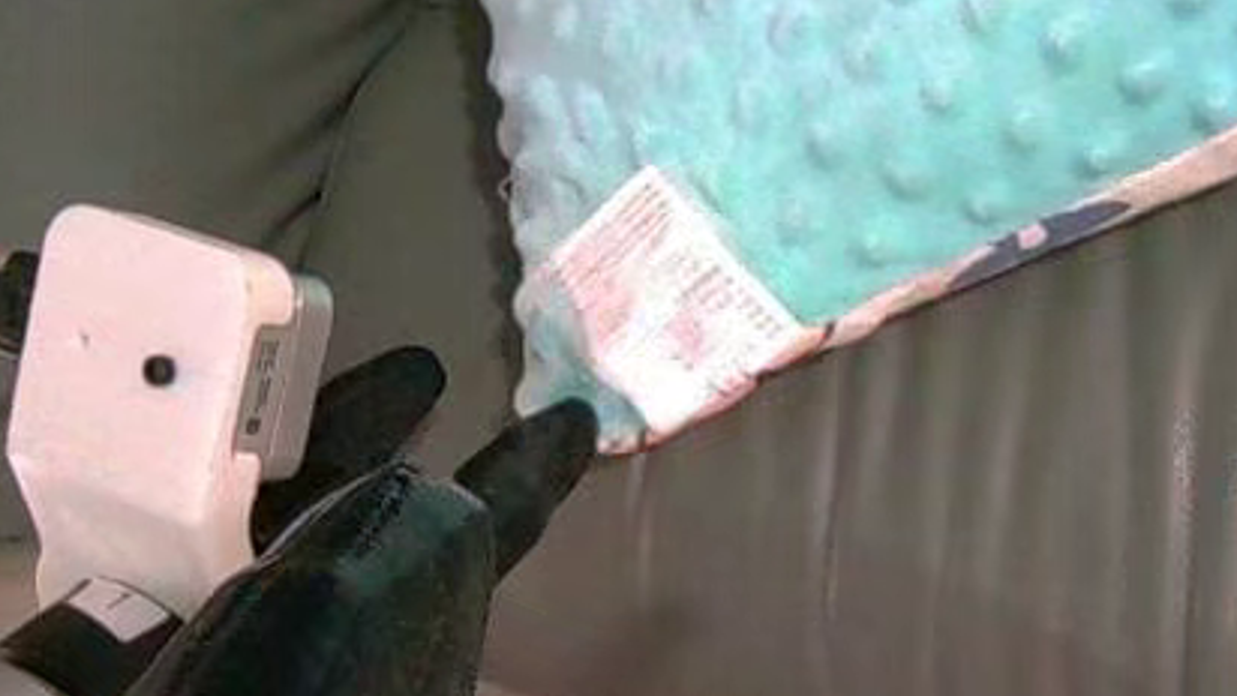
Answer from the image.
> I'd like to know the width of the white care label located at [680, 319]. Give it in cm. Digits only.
5.7
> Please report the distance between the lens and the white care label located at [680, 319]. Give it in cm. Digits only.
29.6
